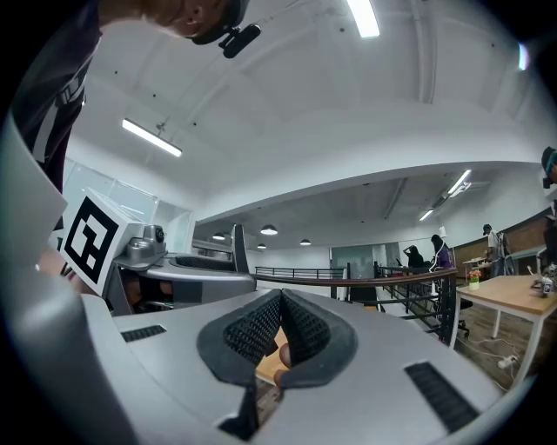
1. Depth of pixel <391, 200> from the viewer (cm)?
465.9 cm
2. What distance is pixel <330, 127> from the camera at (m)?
2.191 m
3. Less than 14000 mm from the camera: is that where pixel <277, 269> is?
Yes
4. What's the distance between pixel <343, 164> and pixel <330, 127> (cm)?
106.8 cm
